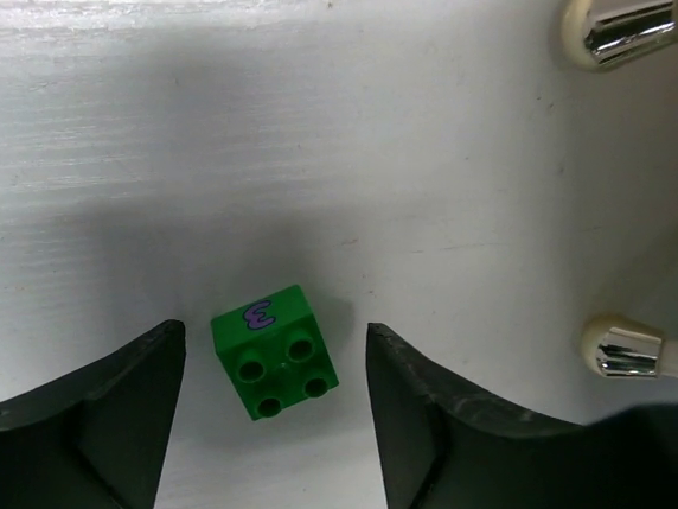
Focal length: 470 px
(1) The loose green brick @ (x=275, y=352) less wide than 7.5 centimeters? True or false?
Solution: true
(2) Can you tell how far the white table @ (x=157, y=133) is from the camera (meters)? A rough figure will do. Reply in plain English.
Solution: The white table @ (x=157, y=133) is at a depth of 0.12 meters.
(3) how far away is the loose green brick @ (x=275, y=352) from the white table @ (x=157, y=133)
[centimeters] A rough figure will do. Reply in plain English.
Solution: The distance from the white table @ (x=157, y=133) to the loose green brick @ (x=275, y=352) is 7 centimeters.
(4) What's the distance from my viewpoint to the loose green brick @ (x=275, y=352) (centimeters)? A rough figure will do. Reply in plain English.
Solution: The estimated depth of the loose green brick @ (x=275, y=352) from the camera is 14 centimeters.
